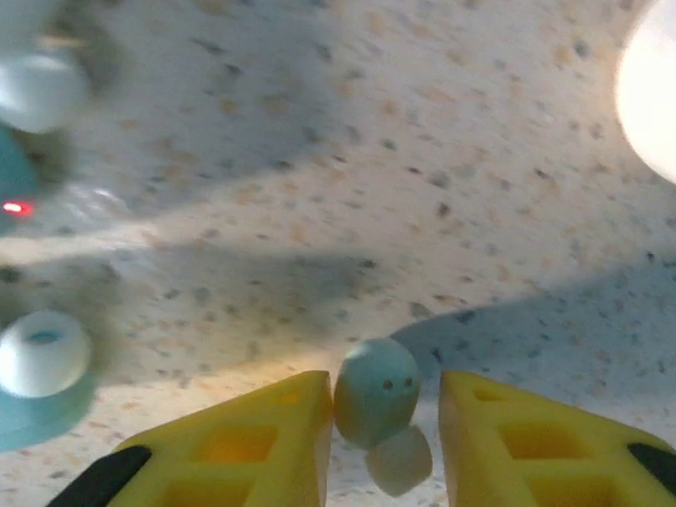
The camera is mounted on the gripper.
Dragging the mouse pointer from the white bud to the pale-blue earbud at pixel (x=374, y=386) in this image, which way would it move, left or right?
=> right
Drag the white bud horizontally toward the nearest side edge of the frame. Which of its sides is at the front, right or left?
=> left
